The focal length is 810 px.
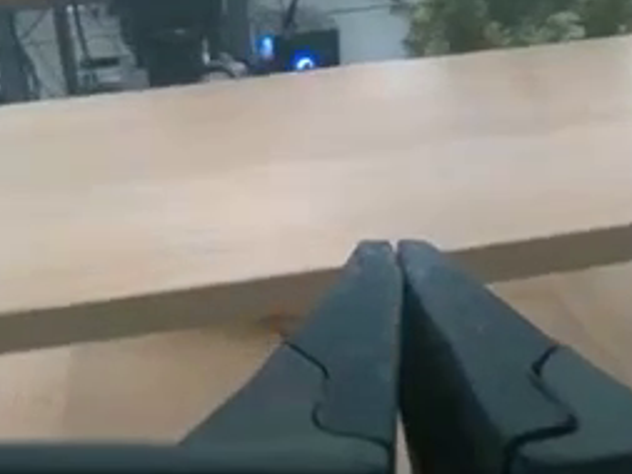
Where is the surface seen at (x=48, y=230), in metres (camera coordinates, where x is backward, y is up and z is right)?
(-0.232, 0.002, -0.077)

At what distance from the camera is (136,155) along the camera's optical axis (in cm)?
28.2

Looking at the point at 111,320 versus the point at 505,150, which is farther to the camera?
the point at 505,150

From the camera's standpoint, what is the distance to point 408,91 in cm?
32.9

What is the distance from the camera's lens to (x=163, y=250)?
0.716ft

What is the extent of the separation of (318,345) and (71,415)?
35.1 cm

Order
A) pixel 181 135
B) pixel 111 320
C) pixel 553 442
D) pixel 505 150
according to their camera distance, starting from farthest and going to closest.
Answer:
1. pixel 181 135
2. pixel 505 150
3. pixel 111 320
4. pixel 553 442

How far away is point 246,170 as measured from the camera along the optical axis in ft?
0.861

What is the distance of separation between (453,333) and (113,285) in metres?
0.141

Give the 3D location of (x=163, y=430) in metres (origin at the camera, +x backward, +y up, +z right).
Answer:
(-0.383, -0.088, -0.071)

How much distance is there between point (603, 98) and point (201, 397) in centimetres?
23.2

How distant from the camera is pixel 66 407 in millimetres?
403

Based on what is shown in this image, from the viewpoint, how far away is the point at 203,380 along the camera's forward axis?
1.357 ft

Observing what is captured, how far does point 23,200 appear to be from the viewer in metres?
0.250

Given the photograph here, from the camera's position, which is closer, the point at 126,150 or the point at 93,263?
the point at 93,263

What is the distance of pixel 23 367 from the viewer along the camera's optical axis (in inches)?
17.18

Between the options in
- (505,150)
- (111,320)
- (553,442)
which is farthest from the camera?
(505,150)

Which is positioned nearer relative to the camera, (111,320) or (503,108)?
(111,320)

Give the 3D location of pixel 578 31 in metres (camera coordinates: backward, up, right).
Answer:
(-0.464, 0.121, 0.154)

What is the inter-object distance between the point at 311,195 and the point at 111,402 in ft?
0.693

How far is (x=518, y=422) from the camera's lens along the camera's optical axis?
6.3 cm

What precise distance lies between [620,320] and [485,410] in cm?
40.3

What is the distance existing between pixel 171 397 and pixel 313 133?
0.577ft
